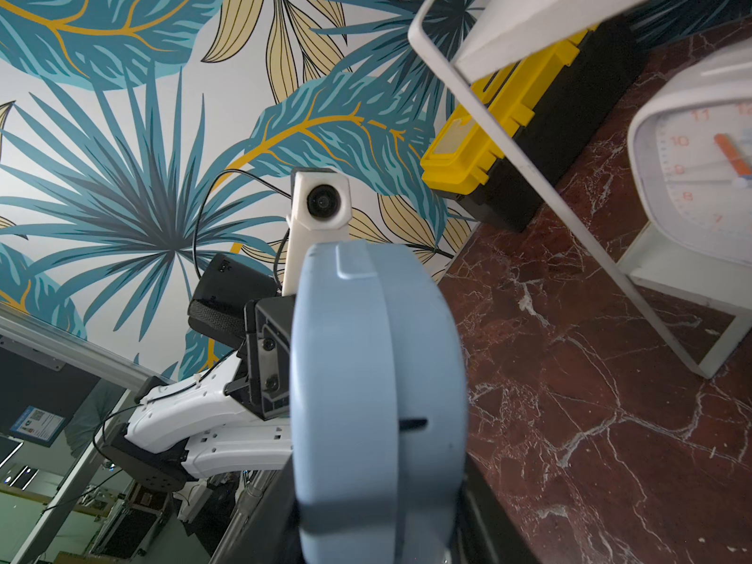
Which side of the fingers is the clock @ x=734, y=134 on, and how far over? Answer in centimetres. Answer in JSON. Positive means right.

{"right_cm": 15.3}

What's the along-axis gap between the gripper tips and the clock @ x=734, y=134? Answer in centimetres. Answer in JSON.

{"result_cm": 8.7}

